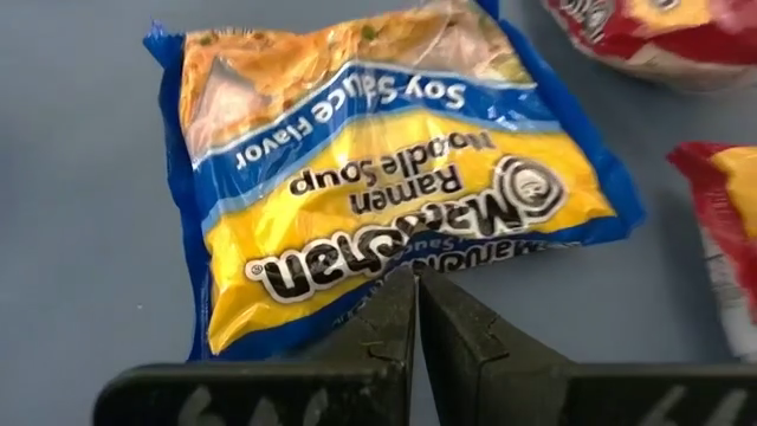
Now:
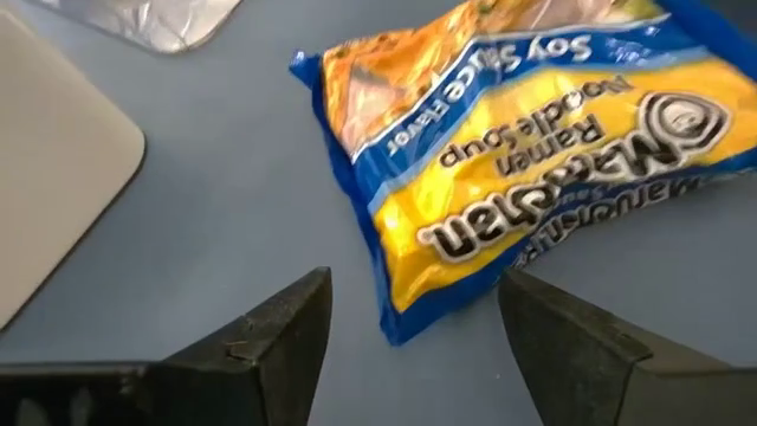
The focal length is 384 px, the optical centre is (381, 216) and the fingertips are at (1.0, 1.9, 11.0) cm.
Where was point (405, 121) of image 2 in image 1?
[261, 134]
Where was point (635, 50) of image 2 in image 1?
[503, 110]
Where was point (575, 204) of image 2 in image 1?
[427, 251]
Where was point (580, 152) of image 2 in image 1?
[436, 201]
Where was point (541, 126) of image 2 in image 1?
[405, 166]
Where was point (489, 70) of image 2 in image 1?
[361, 98]
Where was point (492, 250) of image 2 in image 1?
[328, 294]
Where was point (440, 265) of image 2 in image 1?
[268, 304]
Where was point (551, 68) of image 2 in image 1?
[425, 110]
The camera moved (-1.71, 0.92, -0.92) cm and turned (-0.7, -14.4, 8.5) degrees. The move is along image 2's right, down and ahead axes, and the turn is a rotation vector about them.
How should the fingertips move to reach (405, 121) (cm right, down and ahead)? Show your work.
Match in image 1: (261, 134)
Lens distortion: small
Corrected for the turn = (261, 134) rotated by (0.7, 14.4, -8.5) degrees = (350, 144)
Disparity in x = 350 - 405 = -55 px
Pixels from centre = 350 - 381 = -31 px
Depth = (focal length * move right - pixels from centre * move ahead) / disparity = (384 * (-1.71) - (-31) * (-0.92)) / (-55) = (-656.64 - 28.52) / (-55) = -685.16 / (-55) = 12.5 cm
Right of the camera = (x - centre x) * depth / focal length = (405 - 381) * 12.5 / 384 = 0.8 cm
Down from the camera = (y - centre y) * depth / focal length = (121 - 216) * 12.5 / 384 = -3.1 cm
From the fingertips = (right, down, depth) - fingertips = (0.8, -3.1, 12.5) - (1.0, 1.9, 11.0) = (-0.2, -5.0, 1.5) cm
Would closing now pinch that exact spot? no
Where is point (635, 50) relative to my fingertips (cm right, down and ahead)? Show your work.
Match in image 1: (503, 110)
Lens distortion: small, but the parallax is too slight for a reliable depth
Depth ~ 12.1 cm
Right of the camera = (x - centre x) * depth / focal length = (635 - 381) * 12.1 / 384 = 8.0 cm
Down from the camera = (y - centre y) * depth / focal length = (50 - 216) * 12.1 / 384 = -5.2 cm
From the fingertips = (right, down, depth) - fingertips = (8.0, -5.2, 12.1) - (1.0, 1.9, 11.0) = (7.0, -7.1, 1.1) cm
Would closing now pinch that exact spot? no
